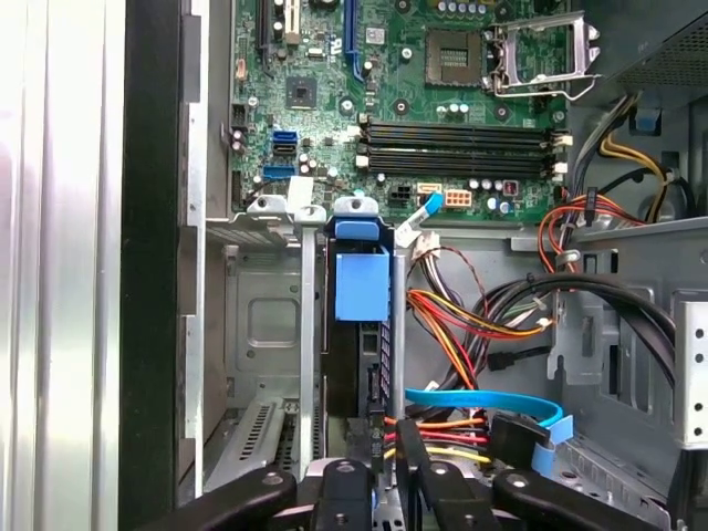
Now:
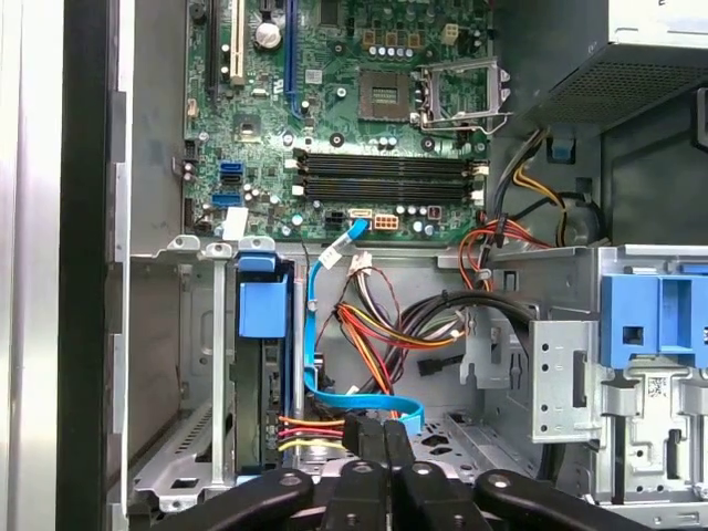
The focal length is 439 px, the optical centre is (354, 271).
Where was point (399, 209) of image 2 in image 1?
[473, 184]
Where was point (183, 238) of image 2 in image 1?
[267, 199]
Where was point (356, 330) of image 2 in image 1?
[435, 317]
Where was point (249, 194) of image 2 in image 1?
[305, 165]
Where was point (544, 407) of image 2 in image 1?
[699, 406]
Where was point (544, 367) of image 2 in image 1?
[698, 358]
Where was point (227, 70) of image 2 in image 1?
[281, 26]
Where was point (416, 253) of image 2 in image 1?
[486, 235]
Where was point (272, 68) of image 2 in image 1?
[329, 25]
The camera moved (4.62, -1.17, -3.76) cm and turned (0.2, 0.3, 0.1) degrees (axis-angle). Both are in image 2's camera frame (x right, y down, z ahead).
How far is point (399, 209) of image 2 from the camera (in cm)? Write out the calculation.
Same point in image 1: (473, 184)
Lens distortion: small
Without the rotation = (473, 184) rotated by (-0.2, -0.3, -0.1) degrees = (470, 186)
Parallax in x = 470 - 399 = 71 px
Pixels from centre = 470 - 354 = 116 px
Depth = (focal length * move right - pixels from centre * move ahead) / parallax = (439 * 4.62 - 116 * (-3.76)) / 71 = (2028.18 - (-436.16)) / 71 = 2464.34 / 71 = 34.7 cm
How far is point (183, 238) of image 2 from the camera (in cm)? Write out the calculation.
Same point in image 1: (267, 199)
Lens distortion: small
Without the rotation = (267, 199) rotated by (-0.2, -0.3, -0.1) degrees = (265, 201)
Parallax in x = 265 - 183 = 82 px
Pixels from centre = 265 - 354 = -89 px
Depth = (focal length * move right - pixels from centre * move ahead) / parallax = (439 * 4.62 - (-89) * (-3.76)) / 82 = (2028.18 - 334.64) / 82 = 1693.54 / 82 = 20.7 cm
